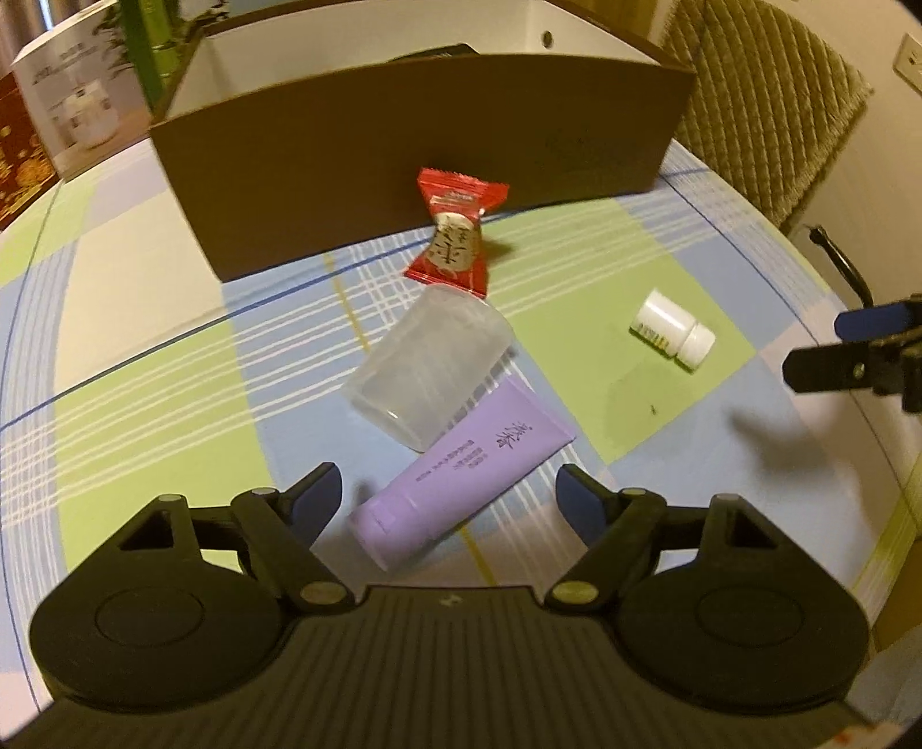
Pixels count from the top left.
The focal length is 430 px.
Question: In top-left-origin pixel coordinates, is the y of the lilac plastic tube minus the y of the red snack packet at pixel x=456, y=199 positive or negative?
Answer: positive

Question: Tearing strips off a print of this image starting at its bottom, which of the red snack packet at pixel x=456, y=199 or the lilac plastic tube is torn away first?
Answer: the lilac plastic tube

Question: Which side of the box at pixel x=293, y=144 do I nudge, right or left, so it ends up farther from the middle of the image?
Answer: right

